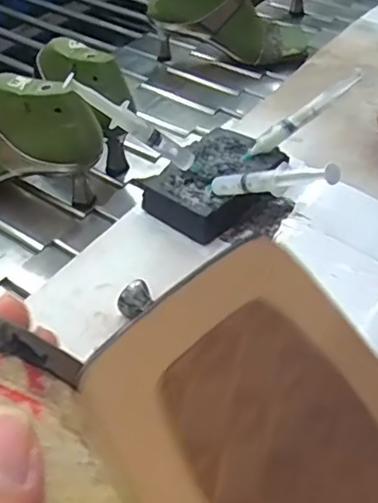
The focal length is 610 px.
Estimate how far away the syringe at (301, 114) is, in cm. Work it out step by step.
Opposite edges: (246, 158), (360, 71)
Physical span ≈ 13.7 cm
Span in the image = √((360 − 246)² + (158 − 71)²) = 143 px
Depth = focal length × physical span ÷ span in the image = 610 × 13.7 ÷ 143 = 58.4 cm
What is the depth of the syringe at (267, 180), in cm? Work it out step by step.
Opposite edges: (211, 191), (340, 173)
Physical span ≈ 10.3 cm
Span in the image = √((340 − 211)² + (191 − 173)²) = 130 px
Depth = focal length × physical span ÷ span in the image = 610 × 10.3 ÷ 130 = 48.3 cm
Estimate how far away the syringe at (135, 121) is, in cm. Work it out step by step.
Opposite edges: (67, 77), (190, 167)
Physical span ≈ 13.4 cm
Span in the image = √((190 − 67)² + (167 − 77)²) = 152 px
Depth = focal length × physical span ÷ span in the image = 610 × 13.4 ÷ 152 = 53.8 cm
